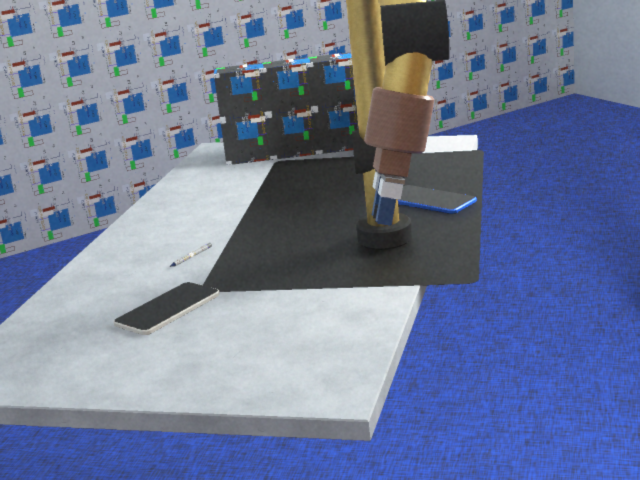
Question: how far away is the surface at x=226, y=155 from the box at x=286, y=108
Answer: About 0.16 m.

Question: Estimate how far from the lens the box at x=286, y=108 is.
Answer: 2.30 m.

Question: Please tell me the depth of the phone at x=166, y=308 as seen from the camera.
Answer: The camera is 1.66 m from the phone at x=166, y=308.

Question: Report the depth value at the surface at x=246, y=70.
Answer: The camera is 2.26 m from the surface at x=246, y=70.

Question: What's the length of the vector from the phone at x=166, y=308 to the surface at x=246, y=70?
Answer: Around 0.75 m, point to point.

